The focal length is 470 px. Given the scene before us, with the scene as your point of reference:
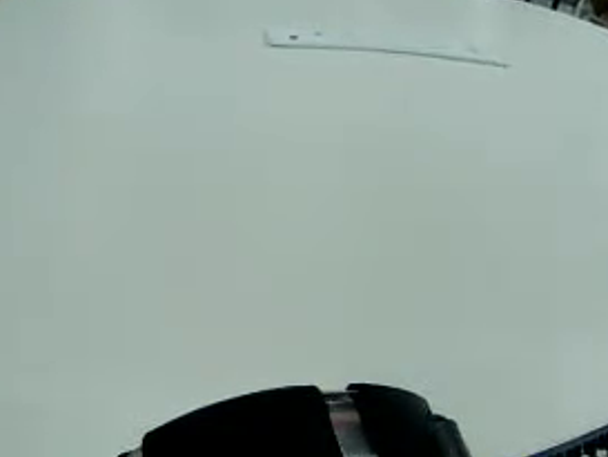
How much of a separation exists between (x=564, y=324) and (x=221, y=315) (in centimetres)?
16.8

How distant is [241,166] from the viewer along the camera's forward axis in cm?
28.4

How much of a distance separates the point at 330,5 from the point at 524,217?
491 millimetres

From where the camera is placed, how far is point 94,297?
0.196 meters

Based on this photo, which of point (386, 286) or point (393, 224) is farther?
point (393, 224)

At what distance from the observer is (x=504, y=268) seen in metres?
0.238

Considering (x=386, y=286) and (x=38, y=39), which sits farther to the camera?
(x=38, y=39)

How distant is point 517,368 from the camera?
0.616ft

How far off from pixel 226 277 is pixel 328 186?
0.093m

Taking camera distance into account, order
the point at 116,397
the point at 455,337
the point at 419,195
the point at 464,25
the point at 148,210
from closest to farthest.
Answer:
the point at 116,397 < the point at 455,337 < the point at 148,210 < the point at 419,195 < the point at 464,25

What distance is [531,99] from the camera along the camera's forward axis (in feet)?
1.473

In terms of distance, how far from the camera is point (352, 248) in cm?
23.7

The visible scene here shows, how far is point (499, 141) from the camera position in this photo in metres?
0.355

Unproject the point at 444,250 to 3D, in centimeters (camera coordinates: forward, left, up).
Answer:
(24.3, -7.4, -1.2)

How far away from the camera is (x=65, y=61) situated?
40.5cm

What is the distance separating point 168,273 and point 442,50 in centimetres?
45.5

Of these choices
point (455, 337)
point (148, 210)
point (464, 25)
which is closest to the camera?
point (455, 337)

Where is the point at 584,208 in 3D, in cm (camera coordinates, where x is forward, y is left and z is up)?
(29.6, -20.1, 1.6)

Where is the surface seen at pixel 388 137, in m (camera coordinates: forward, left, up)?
(0.332, -0.060, 0.066)

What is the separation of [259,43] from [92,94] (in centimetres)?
19.0

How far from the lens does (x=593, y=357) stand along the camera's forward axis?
0.194 m

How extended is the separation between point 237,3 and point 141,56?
0.243 m

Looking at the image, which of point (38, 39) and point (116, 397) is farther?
point (38, 39)
